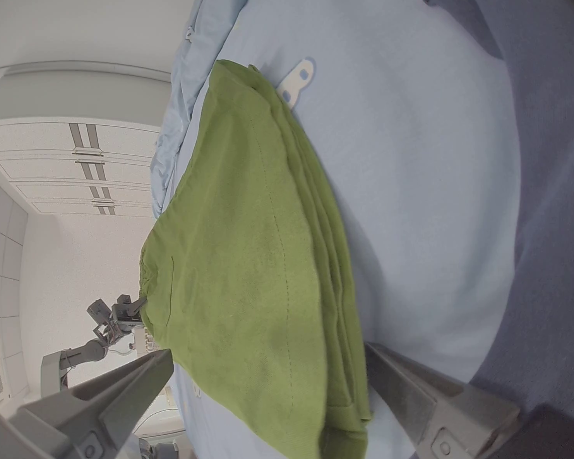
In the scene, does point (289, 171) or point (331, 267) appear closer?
point (331, 267)

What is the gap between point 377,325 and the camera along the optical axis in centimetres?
6.6

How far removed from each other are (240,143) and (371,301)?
134 millimetres

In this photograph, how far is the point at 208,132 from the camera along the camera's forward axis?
172 millimetres

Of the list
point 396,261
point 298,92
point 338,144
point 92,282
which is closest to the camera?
point 396,261

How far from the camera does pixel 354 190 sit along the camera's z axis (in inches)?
3.24

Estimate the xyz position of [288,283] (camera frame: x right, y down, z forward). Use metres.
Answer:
(0.001, 0.023, 0.085)

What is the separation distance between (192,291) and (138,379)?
131 millimetres

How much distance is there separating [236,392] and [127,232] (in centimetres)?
290.3

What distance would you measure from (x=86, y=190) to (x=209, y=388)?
2.236m

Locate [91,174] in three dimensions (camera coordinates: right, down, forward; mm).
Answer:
(-1581, -516, 1180)

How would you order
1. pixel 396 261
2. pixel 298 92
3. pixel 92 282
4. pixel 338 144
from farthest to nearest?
pixel 92 282 > pixel 298 92 > pixel 338 144 > pixel 396 261

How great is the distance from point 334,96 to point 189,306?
20.3 centimetres

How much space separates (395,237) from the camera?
67mm

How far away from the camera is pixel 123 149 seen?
3.608 feet

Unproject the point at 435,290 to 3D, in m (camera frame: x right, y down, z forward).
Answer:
(0.047, 0.017, 0.053)

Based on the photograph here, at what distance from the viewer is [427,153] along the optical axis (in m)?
0.059

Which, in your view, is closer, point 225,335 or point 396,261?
point 396,261

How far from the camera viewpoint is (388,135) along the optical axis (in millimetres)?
71

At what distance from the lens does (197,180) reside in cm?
21.1

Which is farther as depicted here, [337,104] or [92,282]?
[92,282]

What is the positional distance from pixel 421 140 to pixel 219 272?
14.0 centimetres

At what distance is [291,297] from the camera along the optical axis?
83 millimetres
